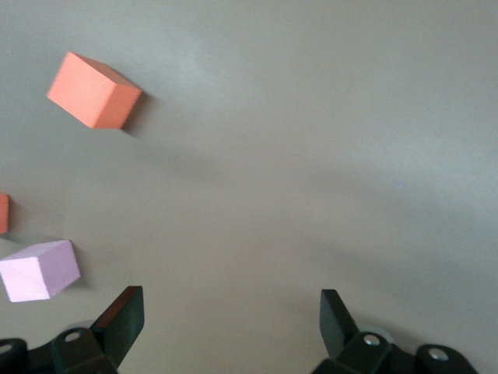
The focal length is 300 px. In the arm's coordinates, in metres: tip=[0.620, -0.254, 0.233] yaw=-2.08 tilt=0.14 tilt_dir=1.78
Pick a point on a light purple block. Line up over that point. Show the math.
Light purple block: at (42, 269)
Spot straight below the gripper: (262, 204)
Gap right in the picture ≈ -0.285 m
Gap up in the picture ≈ -0.073 m
Picture right, in the arm's axes = (cos(yaw), sin(yaw)) = (cos(-2.08), sin(-2.08)) = (-0.487, -0.873)
Picture up, in the arm's axes = (-sin(yaw), cos(yaw)) = (0.873, -0.487)
Move = gap right · picture right + gap up · picture up = -0.285 · (-0.487, -0.873) + (-0.073) · (0.873, -0.487) = (0.075, 0.284) m
New position = tip + move = (0.620, -0.254) + (0.075, 0.284) = (0.695, 0.030) m
Length of the move = √(0.075² + 0.284²) = 0.294 m
Already lined up (within 0.02 m)? 0.294 ≥ 0.02, so no
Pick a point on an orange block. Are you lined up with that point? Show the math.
Orange block: at (87, 87)
Spot straight below the gripper: (262, 204)
Gap right in the picture ≈ -0.188 m
Gap up in the picture ≈ 0.148 m
Picture right, in the arm's axes = (cos(yaw), sin(yaw)) = (cos(-2.08), sin(-2.08)) = (-0.487, -0.873)
Picture up, in the arm's axes = (-sin(yaw), cos(yaw)) = (0.873, -0.487)
Move = gap right · picture right + gap up · picture up = -0.188 · (-0.487, -0.873) + 0.148 · (0.873, -0.487) = (0.221, 0.092) m
New position = tip + move = (0.620, -0.254) + (0.221, 0.092) = (0.841, -0.162) m
Length of the move = √(0.221² + 0.092²) = 0.239 m
Lined up (within 0.02 m)? 0.239 ≥ 0.02, so no
